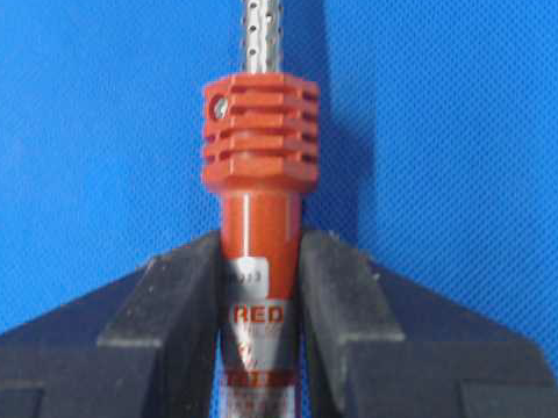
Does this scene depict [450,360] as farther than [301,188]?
No

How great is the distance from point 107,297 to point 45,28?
0.092 m

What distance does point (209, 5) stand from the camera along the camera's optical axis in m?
0.166

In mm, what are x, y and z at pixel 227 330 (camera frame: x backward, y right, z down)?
(-145, -10, 23)

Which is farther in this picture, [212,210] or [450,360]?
[212,210]

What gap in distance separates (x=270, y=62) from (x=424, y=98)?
3.2cm

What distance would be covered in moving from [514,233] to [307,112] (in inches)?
1.86

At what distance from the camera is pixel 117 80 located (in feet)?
0.553

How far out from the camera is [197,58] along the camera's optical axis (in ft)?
0.542

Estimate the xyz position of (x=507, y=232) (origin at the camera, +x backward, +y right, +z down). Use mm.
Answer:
(-150, 45, 5)

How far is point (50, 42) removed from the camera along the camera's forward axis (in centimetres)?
17.2

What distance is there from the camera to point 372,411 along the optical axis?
73 millimetres

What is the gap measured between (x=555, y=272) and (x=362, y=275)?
0.052m

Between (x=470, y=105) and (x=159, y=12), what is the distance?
70 mm

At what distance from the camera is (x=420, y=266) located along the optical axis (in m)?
0.152

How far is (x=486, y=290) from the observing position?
0.149 m

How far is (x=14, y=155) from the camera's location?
17.1 centimetres

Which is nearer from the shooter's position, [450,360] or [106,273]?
[450,360]

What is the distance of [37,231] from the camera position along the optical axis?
0.551 feet

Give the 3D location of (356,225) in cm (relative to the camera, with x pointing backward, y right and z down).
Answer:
(-15.5, 1.6, 0.3)
